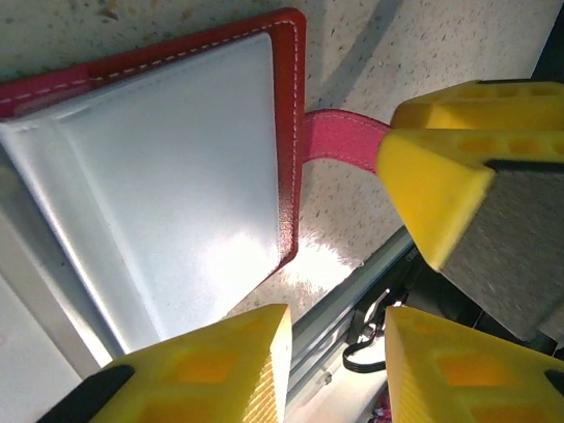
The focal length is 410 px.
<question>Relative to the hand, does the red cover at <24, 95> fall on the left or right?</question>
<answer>Left.</answer>
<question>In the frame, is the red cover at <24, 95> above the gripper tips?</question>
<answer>Yes.</answer>
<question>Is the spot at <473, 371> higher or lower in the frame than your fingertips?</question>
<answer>Lower.</answer>
